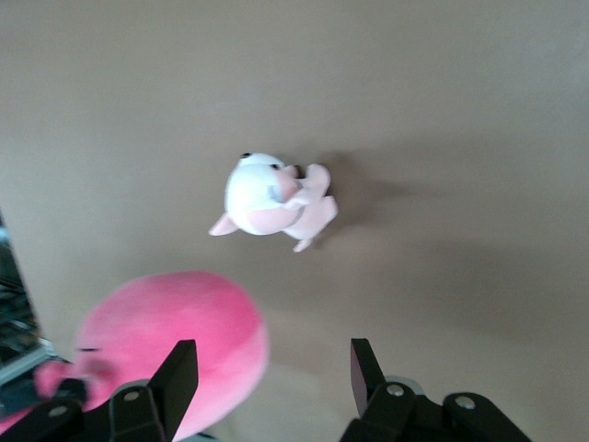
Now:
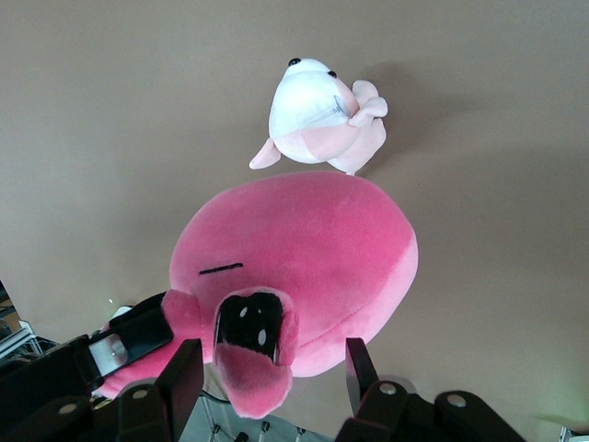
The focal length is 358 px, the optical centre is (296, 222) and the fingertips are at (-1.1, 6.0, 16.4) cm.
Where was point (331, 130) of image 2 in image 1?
[268, 212]
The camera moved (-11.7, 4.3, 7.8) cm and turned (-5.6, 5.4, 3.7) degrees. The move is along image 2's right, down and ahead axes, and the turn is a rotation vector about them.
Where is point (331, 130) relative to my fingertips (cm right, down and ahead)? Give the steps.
Match in image 1: (268, 212)
Lens distortion: small
Corrected for the turn = (268, 212) rotated by (5.6, -5.4, -3.7) degrees = (232, 179)
Parallax in x = 232 − 331 = -99 px
Pixels from centre = 232 − 296 = -64 px
Depth = (focal length × move right − pixels from centre × move ahead) ÷ parallax = (358 × (-11.7) − (-64) × 7.8) ÷ (-99) = (-4188.6 − (-499.2)) ÷ (-99) = -3689.4 ÷ (-99) = 37.3 cm
Right of the camera = (x − centre x) × depth ÷ focal length = (331 − 296) × 37.3 ÷ 358 = 3.6 cm
Down from the camera = (y − centre y) × depth ÷ focal length = (130 − 222) × 37.3 ÷ 358 = -9.6 cm
Offset = (right, down, depth) − fingertips = (3.6, -9.6, 37.3) − (-1.1, 6.0, 16.4) = (4.7, -15.6, 20.9) cm
Would closing now pinch that exact spot? no
